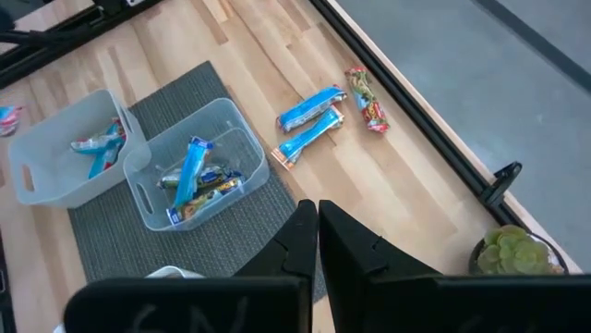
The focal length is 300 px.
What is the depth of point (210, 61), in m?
0.60
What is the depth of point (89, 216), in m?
0.53
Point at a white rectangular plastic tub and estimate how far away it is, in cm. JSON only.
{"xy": [40, 152], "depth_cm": 53.6}
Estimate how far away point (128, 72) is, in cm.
62.6
